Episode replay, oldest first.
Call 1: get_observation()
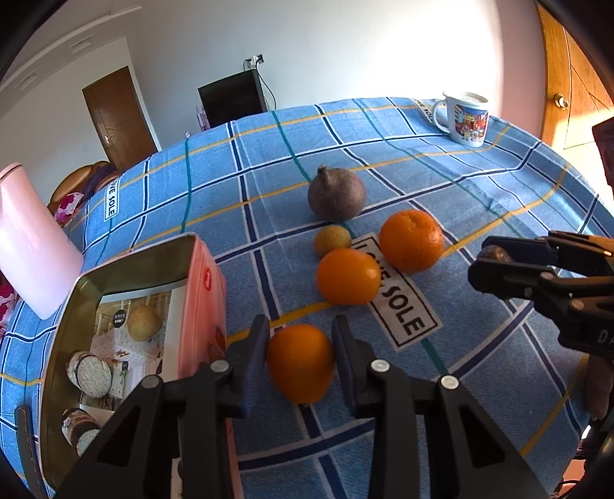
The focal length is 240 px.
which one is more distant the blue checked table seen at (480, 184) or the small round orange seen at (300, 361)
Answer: The blue checked table, it's more distant.
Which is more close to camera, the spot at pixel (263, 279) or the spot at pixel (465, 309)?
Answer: The spot at pixel (465, 309) is closer.
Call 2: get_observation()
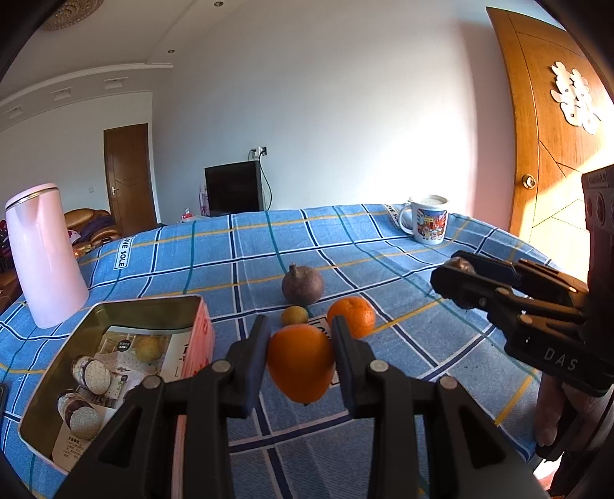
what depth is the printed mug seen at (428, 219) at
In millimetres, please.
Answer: 436 mm, roughly.
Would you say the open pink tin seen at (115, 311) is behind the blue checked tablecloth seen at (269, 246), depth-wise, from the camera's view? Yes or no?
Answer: no
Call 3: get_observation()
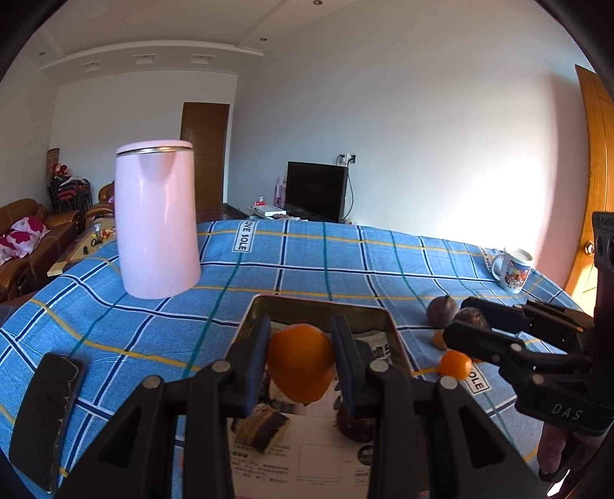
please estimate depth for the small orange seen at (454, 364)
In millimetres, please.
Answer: Estimated at 188 mm.
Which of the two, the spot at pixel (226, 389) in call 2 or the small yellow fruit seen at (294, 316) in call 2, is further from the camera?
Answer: The small yellow fruit seen at (294, 316) in call 2, I'd say.
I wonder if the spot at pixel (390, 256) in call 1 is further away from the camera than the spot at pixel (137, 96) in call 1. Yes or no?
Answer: no
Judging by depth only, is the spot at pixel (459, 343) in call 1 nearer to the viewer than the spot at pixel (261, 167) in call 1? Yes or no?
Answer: yes
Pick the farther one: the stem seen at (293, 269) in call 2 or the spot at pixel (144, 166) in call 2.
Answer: The spot at pixel (144, 166) in call 2, it's more distant.
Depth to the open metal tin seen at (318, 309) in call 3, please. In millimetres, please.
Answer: 251 mm.
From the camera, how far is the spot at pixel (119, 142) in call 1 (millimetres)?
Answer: Roughly 2663 mm from the viewpoint.
